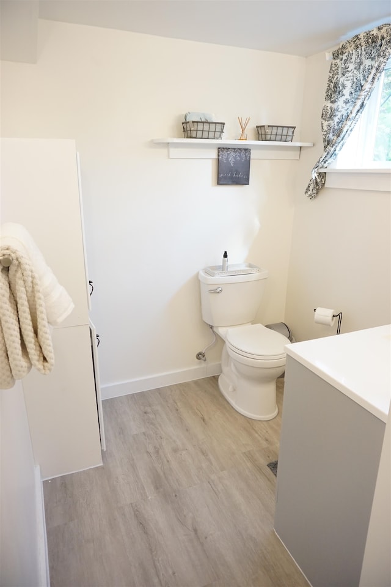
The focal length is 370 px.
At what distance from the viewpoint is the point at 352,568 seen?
113 centimetres

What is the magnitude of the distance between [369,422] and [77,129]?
1958mm

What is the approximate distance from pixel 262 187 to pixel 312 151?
39 cm

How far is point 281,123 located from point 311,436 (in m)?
2.05

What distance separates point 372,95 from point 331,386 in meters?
1.78

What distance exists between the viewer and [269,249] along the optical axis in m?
2.73

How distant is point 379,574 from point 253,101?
7.94 feet

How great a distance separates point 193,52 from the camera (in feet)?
7.07

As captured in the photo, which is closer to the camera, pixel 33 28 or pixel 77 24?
pixel 33 28

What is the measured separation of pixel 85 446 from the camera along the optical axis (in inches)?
73.3

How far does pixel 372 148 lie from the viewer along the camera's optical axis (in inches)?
85.1

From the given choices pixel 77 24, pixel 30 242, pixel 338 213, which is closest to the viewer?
pixel 30 242

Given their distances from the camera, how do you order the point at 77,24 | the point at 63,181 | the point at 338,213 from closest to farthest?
the point at 63,181
the point at 77,24
the point at 338,213

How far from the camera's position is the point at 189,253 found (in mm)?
2488

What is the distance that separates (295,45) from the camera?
2193mm

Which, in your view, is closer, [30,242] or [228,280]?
[30,242]

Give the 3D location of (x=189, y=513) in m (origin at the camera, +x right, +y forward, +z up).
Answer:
(-0.03, 1.67, -0.99)

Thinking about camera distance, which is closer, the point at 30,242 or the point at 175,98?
the point at 30,242

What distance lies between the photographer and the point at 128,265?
2.34m

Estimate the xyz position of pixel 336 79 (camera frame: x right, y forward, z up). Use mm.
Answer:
(789, 2057, 1191)

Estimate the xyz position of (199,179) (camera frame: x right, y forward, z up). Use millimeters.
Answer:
(26, 2381, 736)

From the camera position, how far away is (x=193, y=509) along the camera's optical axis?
1.69 metres

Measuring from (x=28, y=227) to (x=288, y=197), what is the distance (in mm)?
1826
